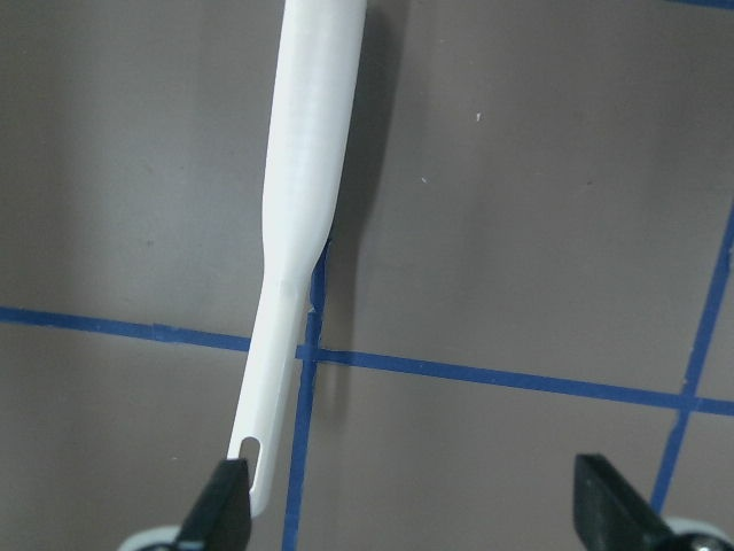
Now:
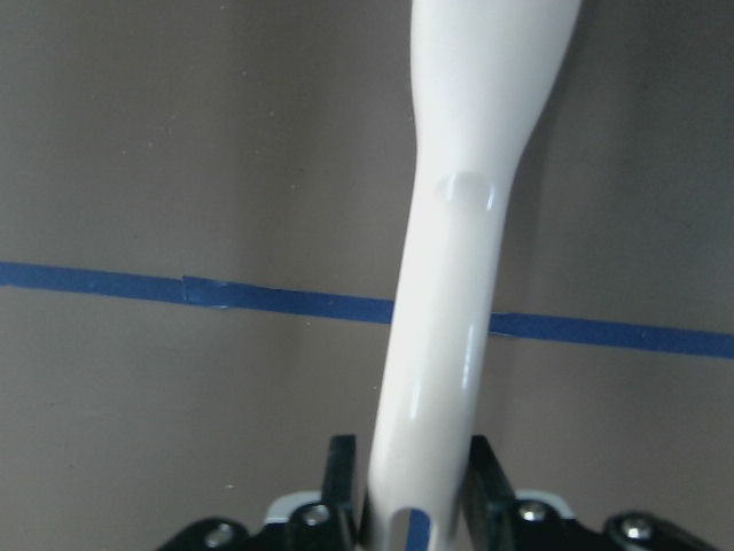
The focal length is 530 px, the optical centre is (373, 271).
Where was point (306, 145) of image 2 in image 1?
[226, 252]
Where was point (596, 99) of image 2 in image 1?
[382, 234]
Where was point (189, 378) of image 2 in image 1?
[153, 386]
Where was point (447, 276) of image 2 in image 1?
[278, 326]
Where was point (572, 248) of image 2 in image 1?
[376, 314]
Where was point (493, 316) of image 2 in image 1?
[334, 352]
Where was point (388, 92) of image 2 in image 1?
hidden
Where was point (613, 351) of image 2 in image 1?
[405, 375]
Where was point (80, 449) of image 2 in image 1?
[81, 432]
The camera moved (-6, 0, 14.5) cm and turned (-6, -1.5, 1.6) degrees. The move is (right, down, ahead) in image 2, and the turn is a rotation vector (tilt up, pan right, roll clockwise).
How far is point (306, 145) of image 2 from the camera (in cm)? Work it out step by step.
Same point in image 1: (226, 252)
Lens distortion: small
With the camera's turn undone = (226, 252) rotated by (6, 1.5, -1.6) degrees = (238, 200)
Parallax in x = 238 - 306 = -68 px
Pixels from centre = 238 - 373 = -135 px
Depth = (focal length * move right - pixels from centre * move ahead) / parallax = (530 * (-6) - (-135) * 14.5) / (-68) = (-3180 - (-1957.5)) / (-68) = -1222.5 / (-68) = 18.0 cm
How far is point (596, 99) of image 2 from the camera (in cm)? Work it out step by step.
Same point in image 1: (382, 234)
Lens distortion: small
With the camera's turn undone = (382, 234) rotated by (6, 1.5, -1.6) degrees = (394, 177)
Parallax in x = 394 - 596 = -202 px
Pixels from centre = 394 - 373 = 21 px
Depth = (focal length * move right - pixels from centre * move ahead) / parallax = (530 * (-6) - 21 * 14.5) / (-202) = (-3180 - 304.5) / (-202) = -3484.5 / (-202) = 17.2 cm
